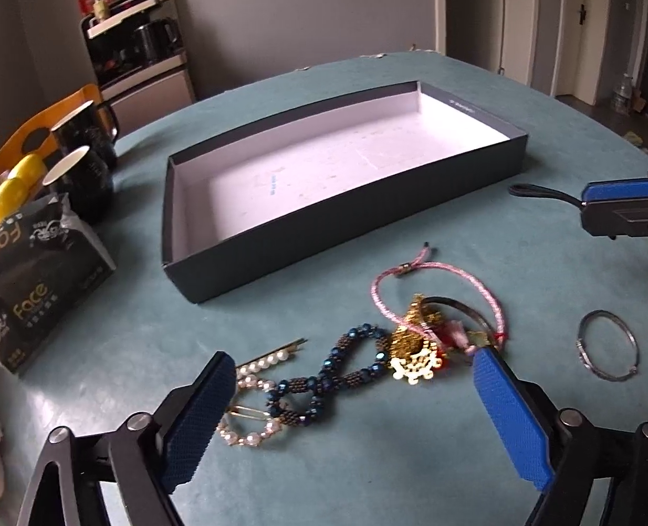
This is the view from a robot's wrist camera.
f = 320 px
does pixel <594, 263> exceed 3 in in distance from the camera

Yes

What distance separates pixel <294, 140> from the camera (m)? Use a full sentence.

Pixel <294, 140> appears at a camera distance of 0.32 m.

